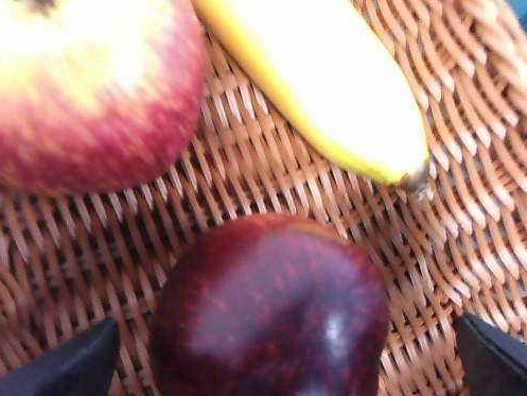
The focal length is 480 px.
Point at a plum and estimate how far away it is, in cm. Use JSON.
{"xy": [268, 336], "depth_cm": 10.6}
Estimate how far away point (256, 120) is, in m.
0.17
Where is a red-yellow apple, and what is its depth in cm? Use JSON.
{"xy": [70, 68], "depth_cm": 10.3}
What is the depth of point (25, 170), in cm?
11.2
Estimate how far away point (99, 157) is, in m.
0.11
